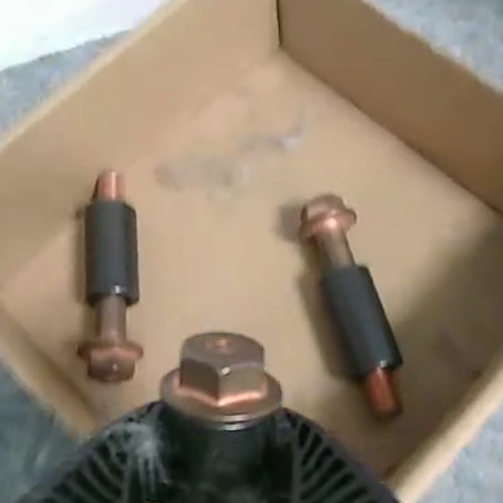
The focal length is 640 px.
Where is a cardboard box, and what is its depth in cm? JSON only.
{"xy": [269, 92], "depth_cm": 25.4}
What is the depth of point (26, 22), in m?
0.25
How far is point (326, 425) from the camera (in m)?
0.21
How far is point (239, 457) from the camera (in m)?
0.10
